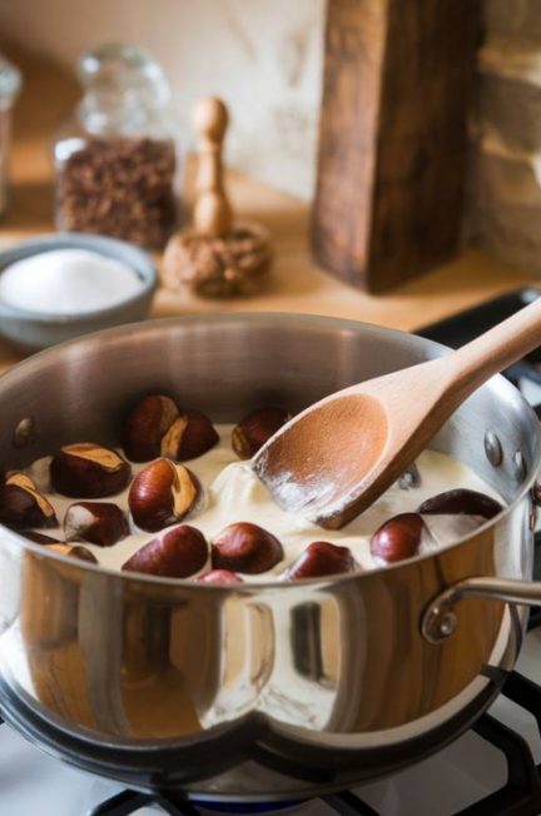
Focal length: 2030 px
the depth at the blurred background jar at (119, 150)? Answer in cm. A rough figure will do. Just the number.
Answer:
131
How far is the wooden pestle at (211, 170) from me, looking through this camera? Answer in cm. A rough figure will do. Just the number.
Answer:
128
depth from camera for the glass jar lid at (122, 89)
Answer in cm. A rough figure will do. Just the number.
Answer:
135
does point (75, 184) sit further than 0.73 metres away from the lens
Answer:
yes
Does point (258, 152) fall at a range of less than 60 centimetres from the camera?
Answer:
no
